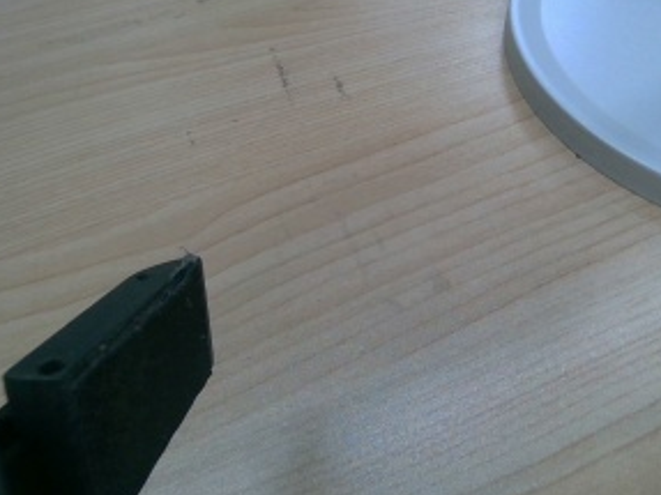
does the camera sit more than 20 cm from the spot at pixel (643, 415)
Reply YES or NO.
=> NO
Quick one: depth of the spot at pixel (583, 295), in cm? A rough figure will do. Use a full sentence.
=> From the lens, the spot at pixel (583, 295) is about 14 cm away.
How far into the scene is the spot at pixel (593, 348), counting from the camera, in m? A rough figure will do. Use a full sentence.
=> Relative to the camera, the spot at pixel (593, 348) sits at a depth of 0.13 m.
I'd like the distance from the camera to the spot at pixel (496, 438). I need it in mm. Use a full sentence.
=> Measured from the camera, the spot at pixel (496, 438) is 124 mm away.
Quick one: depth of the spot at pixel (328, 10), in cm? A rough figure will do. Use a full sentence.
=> Measured from the camera, the spot at pixel (328, 10) is 24 cm away.
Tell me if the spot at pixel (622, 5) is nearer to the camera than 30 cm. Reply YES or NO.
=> YES
